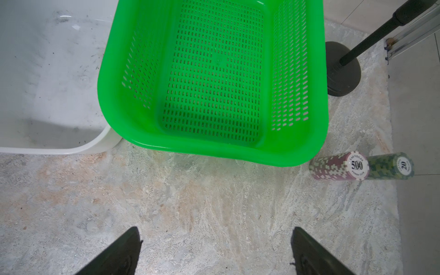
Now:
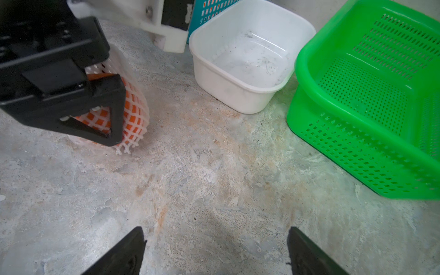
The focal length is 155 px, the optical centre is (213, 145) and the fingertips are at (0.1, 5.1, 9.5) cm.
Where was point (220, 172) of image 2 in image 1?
[115, 228]
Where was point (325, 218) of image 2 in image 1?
[216, 199]
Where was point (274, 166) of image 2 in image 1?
[162, 184]
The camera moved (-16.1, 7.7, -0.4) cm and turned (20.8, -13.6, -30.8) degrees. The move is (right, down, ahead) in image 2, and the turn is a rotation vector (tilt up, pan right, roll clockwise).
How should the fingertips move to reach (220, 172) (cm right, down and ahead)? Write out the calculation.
In image 1: (115, 228)
Lens distortion: small
Corrected for the turn = (115, 228) rotated by (-20.8, 13.6, 30.8) degrees = (102, 231)
Parallax in x = 102 - 220 = -118 px
Pixels from centre = 102 - 213 = -111 px
Depth = (focal length * move right - pixels from centre * move ahead) / parallax = (155 * (-16.1) - (-111) * (-0.4)) / (-118) = (-2495.5 - 44.4) / (-118) = -2539.9 / (-118) = 21.5 cm
Right of the camera: about 1.0 cm
Down from the camera: about 3.5 cm
From the fingertips = (right, down, depth) - fingertips = (1.0, 3.5, 21.5) - (0.1, 5.1, 9.5) = (0.9, -1.6, 12.0) cm
Between the fingers? no
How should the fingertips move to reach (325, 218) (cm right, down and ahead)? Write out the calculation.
In image 1: (216, 199)
Lens distortion: small
Corrected for the turn = (216, 199) rotated by (-20.8, 13.6, 30.8) degrees = (204, 276)
Parallax in x = 204 - 325 = -121 px
Pixels from centre = 204 - 213 = -9 px
Depth = (focal length * move right - pixels from centre * move ahead) / parallax = (155 * (-16.1) - (-9) * (-0.4)) / (-121) = (-2495.5 - 3.6) / (-121) = -2499.1 / (-121) = 20.7 cm
Right of the camera: about 15.1 cm
Down from the camera: about 9.0 cm
From the fingertips = (right, down, depth) - fingertips = (15.1, 9.0, 20.7) - (0.1, 5.1, 9.5) = (15.0, 3.9, 11.2) cm
Between the fingers? no
